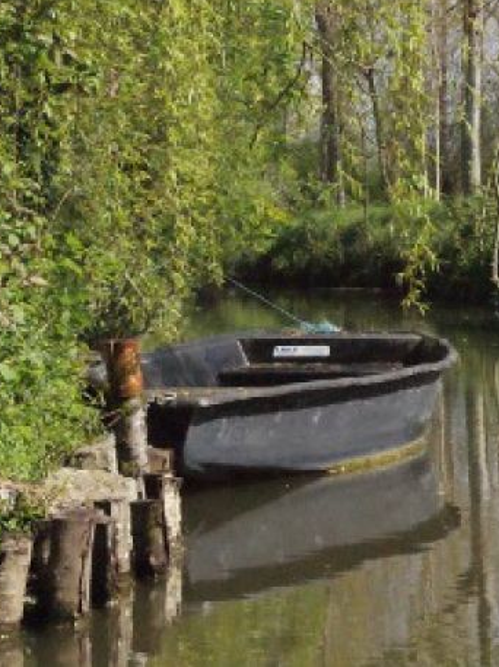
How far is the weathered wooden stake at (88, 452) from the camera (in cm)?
1144.5
